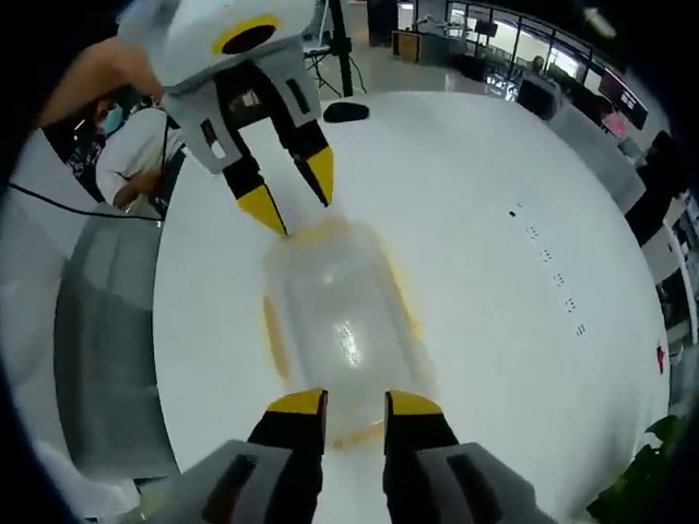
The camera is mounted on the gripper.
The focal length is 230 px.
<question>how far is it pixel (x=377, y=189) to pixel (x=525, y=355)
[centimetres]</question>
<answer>30.3cm.</answer>
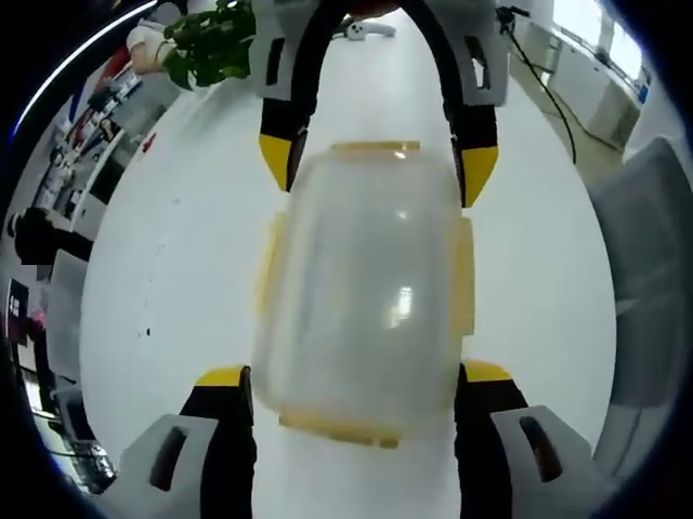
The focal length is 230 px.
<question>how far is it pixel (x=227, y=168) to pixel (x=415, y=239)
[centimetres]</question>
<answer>28.0cm.</answer>
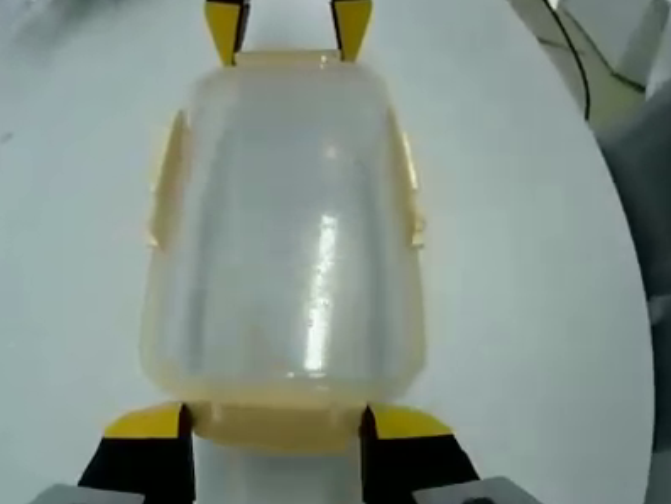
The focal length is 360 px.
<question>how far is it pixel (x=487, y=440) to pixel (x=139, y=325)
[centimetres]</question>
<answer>21.9cm.</answer>
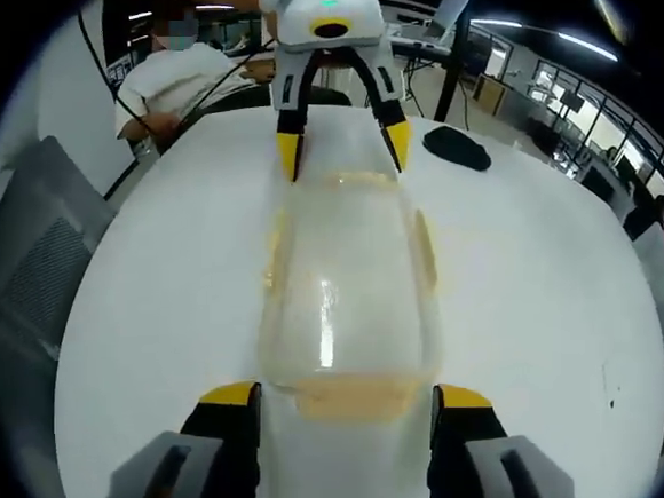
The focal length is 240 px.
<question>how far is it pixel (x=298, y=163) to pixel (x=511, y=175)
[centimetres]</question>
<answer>32.6cm.</answer>
